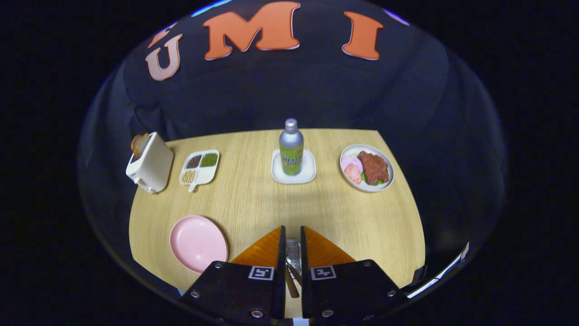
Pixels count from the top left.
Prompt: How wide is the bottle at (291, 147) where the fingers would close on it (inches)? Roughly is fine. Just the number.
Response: 2

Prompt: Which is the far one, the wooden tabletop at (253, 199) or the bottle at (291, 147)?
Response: wooden tabletop

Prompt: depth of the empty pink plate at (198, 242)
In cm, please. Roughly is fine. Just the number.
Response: 30

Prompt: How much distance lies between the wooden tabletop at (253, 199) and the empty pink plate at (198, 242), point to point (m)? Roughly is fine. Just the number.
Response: 0.23

